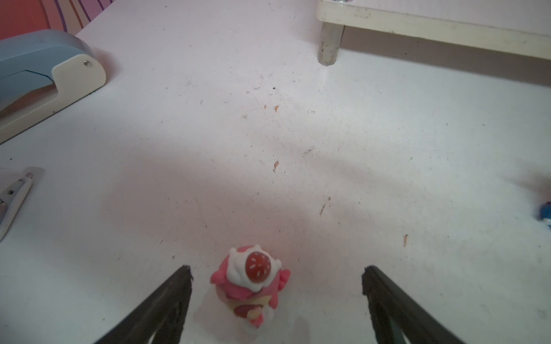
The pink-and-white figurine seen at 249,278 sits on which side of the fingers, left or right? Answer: Easy: left.
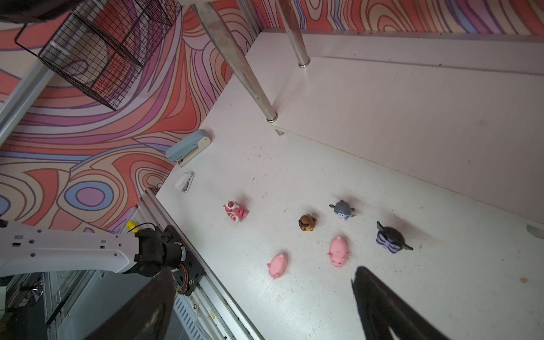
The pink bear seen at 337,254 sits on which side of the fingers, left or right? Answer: Easy: right.
